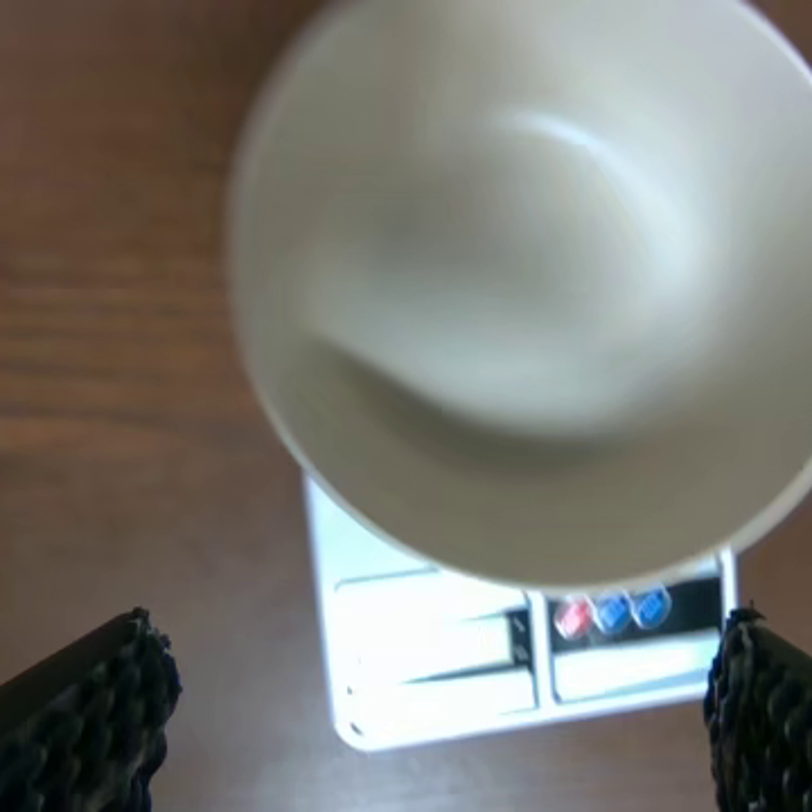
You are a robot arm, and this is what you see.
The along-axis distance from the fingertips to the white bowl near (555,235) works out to 0.177 meters.
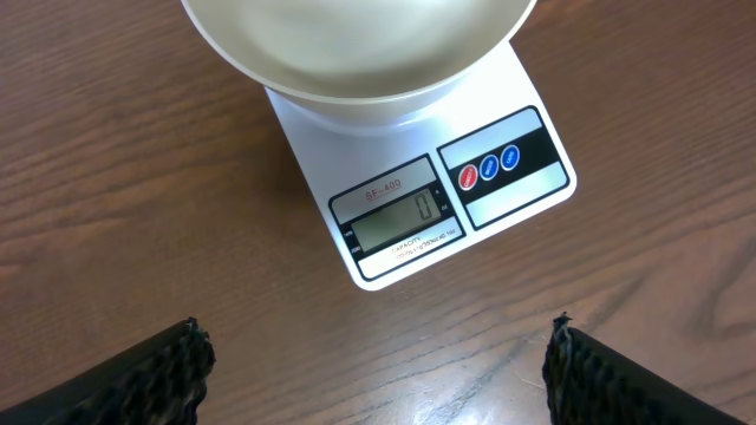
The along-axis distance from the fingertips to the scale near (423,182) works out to 0.146 meters.
